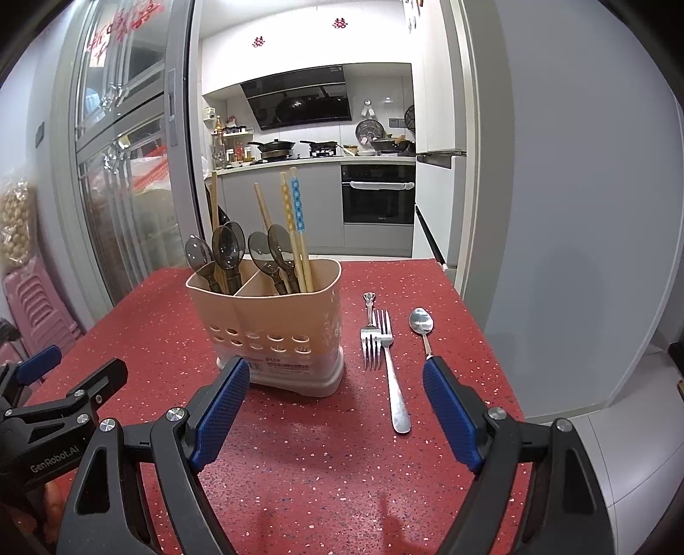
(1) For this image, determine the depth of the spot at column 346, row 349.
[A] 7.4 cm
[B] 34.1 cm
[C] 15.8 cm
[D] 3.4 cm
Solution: B
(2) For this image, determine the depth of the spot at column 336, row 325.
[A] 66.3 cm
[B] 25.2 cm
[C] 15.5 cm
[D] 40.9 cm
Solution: B
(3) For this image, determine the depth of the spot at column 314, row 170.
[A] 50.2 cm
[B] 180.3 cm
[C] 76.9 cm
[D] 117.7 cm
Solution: B
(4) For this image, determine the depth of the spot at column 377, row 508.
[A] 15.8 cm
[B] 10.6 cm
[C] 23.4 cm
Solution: A
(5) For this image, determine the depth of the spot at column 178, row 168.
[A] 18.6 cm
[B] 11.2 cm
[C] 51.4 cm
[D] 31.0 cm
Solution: C
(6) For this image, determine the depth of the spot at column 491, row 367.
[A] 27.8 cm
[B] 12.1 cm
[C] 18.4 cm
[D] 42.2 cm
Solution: A
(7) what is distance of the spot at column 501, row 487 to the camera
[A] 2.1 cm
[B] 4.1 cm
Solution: B
